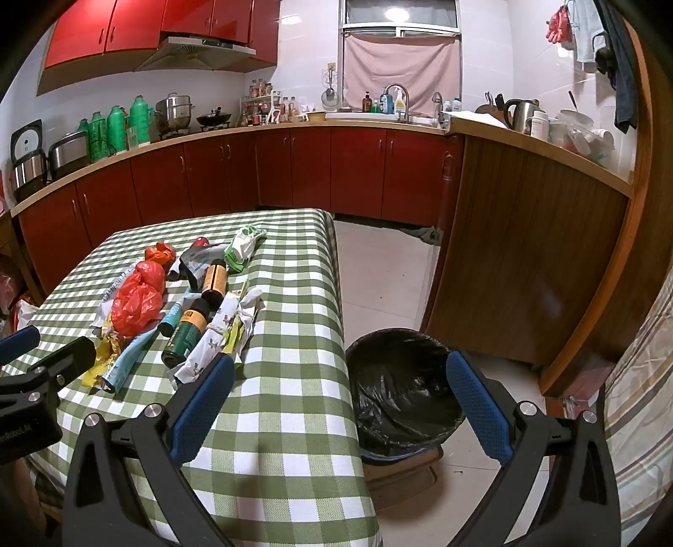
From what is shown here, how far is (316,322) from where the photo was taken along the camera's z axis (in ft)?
0.73

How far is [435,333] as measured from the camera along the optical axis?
83.7 cm

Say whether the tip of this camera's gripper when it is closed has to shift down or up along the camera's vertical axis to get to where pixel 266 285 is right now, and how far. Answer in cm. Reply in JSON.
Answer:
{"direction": "up", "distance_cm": 3.5}

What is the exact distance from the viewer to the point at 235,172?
5.535ft

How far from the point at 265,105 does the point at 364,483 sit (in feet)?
8.50

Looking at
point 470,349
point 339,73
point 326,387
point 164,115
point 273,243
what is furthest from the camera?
point 339,73

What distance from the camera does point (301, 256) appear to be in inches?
12.55

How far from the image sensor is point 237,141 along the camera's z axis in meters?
1.60

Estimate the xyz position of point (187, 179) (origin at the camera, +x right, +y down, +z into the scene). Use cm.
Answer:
(-93.9, -63.9, 129.7)

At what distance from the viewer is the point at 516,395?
71.0 cm

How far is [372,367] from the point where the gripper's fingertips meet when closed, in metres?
0.35

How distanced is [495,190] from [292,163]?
1619 mm

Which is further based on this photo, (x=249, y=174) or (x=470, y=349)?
(x=249, y=174)

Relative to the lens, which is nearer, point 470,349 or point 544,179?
point 544,179

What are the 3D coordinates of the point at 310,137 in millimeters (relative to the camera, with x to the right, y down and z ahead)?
(-214, -1048, 1634)

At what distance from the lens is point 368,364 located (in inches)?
17.55

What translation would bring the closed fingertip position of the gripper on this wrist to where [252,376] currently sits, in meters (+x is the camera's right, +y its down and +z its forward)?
(-0.063, 0.029, 0.038)

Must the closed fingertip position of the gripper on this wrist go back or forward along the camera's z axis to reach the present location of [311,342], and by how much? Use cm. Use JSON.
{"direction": "forward", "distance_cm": 7.3}

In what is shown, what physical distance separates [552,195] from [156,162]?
171.9 centimetres

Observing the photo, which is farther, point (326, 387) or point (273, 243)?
point (273, 243)

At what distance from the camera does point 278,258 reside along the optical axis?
1.025ft

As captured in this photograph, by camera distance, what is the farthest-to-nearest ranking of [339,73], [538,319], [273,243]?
[339,73] > [538,319] > [273,243]

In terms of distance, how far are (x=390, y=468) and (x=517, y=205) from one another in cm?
69.0

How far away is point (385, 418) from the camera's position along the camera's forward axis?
384mm

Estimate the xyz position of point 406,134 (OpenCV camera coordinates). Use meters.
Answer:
(0.428, -0.955, 1.424)

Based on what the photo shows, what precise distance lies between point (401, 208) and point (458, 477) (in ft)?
5.32

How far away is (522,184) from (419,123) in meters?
1.64
